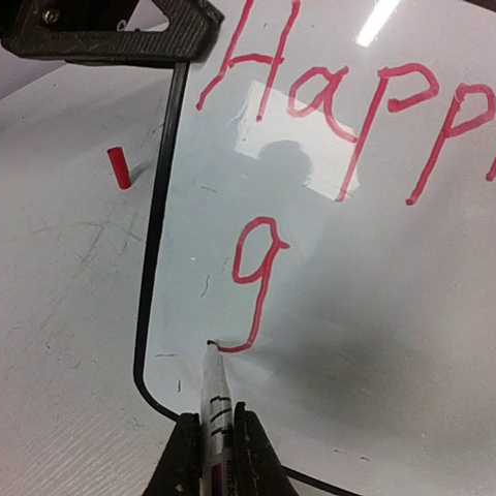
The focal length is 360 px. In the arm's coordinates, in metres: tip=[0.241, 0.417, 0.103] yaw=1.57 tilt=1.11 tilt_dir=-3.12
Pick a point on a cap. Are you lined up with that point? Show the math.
Cap: pixel (118, 168)
Where the gripper would land if it went straight down: (229, 453)
Error right in the picture ≈ -0.087 m
Error up in the picture ≈ 0.211 m
Picture right, in the arm's axes = (cos(yaw), sin(yaw)) = (cos(1.57), sin(1.57)) = (0.001, 1.000)
Picture up, in the arm's axes = (-sin(yaw), cos(yaw)) = (-1.000, 0.001)
Move = error right × picture right + error up × picture up = -0.087 × (0.001, 1.000) + 0.211 × (-1.000, 0.001) = (-0.211, -0.087) m
Target = tip + move = (0.241, 0.417) + (-0.211, -0.087) = (0.030, 0.330) m
Distance to move = √((-0.211)² + (-0.087)²) = 0.228 m
Lined up (within 0.02 m)? 0.228 ≥ 0.02, so no
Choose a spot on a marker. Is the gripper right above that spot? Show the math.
Marker: pixel (213, 377)
Where the gripper would land if it went straight down: (229, 453)
Error right in the picture ≈ -0.003 m
Error up in the picture ≈ 0.018 m
Picture right, in the arm's axes = (cos(yaw), sin(yaw)) = (cos(1.57), sin(1.57)) = (0.001, 1.000)
Picture up, in the arm's axes = (-sin(yaw), cos(yaw)) = (-1.000, 0.001)
Move = error right × picture right + error up × picture up = -0.003 × (0.001, 1.000) + 0.018 × (-1.000, 0.001) = (-0.018, -0.003) m
Target = tip + move = (0.241, 0.417) + (-0.018, -0.003) = (0.223, 0.414) m
Distance to move = √((-0.018)² + (-0.003)²) = 0.018 m
Lined up (within 0.02 m)? 0.018 < 0.02, so yes
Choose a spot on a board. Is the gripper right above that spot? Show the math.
Board: pixel (389, 341)
Where the gripper would land if it went straight down: (229, 453)
Error right in the picture ≈ 0.058 m
Error up in the picture ≈ 0.025 m
Picture right, in the arm's axes = (cos(yaw), sin(yaw)) = (cos(1.57), sin(1.57)) = (0.001, 1.000)
Picture up, in the arm's axes = (-sin(yaw), cos(yaw)) = (-1.000, 0.001)
Move = error right × picture right + error up × picture up = 0.058 × (0.001, 1.000) + 0.025 × (-1.000, 0.001) = (-0.025, 0.058) m
Target = tip + move = (0.241, 0.417) + (-0.025, 0.058) = (0.216, 0.475) m
Distance to move = √((-0.025)² + 0.058²) = 0.063 m
Lined up (within 0.02 m)? 0.063 ≥ 0.02, so no
